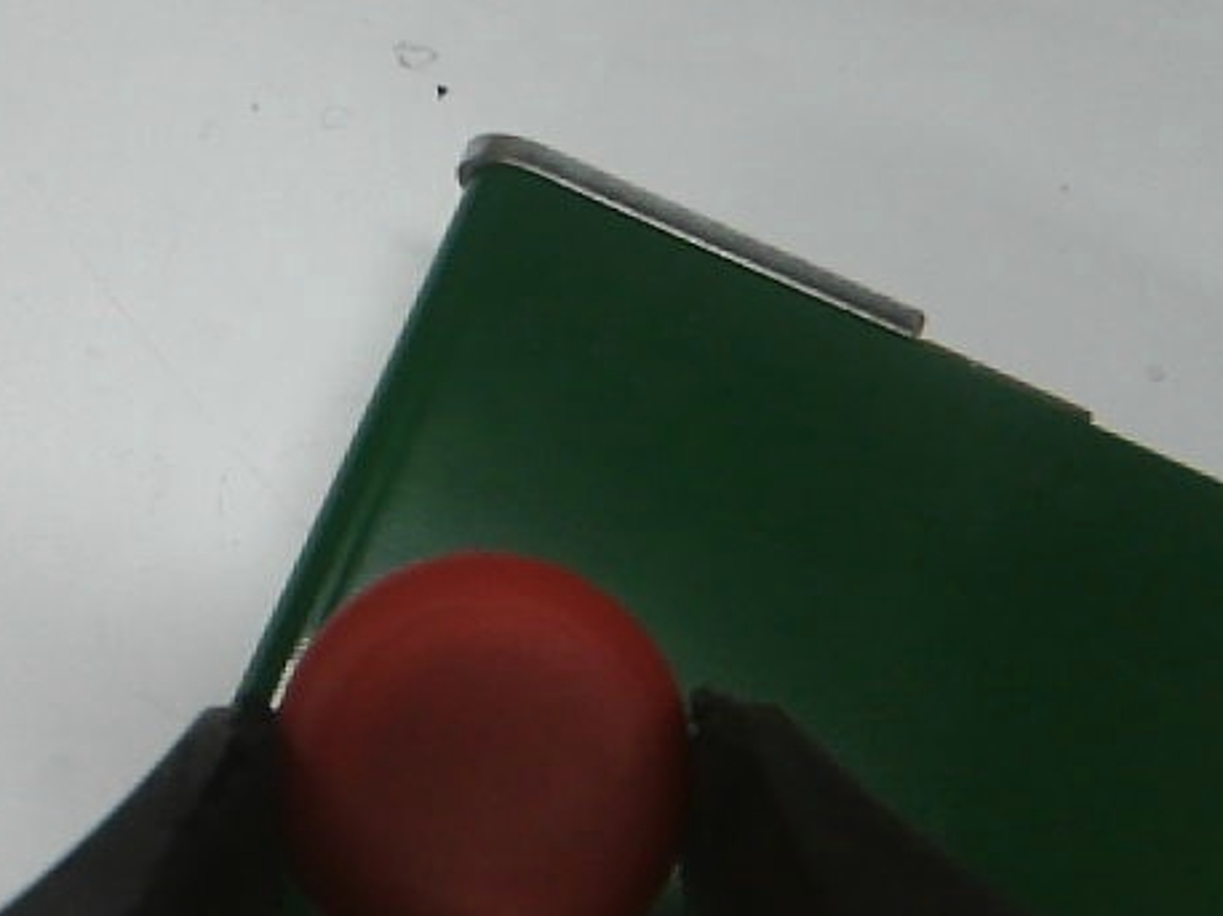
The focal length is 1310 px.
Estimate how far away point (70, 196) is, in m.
0.281
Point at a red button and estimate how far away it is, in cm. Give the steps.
Location: (484, 714)
Edge pixels: (286, 782), (684, 764)
Apparent size = sqrt((684 - 286)^2 + (782 - 764)^2) = 398 px
Actual size: about 3.7 cm
Depth = focal length * actual size / apparent size = 1310 * 3.7 / 398 = 12.2 cm
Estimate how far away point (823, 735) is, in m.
0.208
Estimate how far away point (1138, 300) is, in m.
0.303
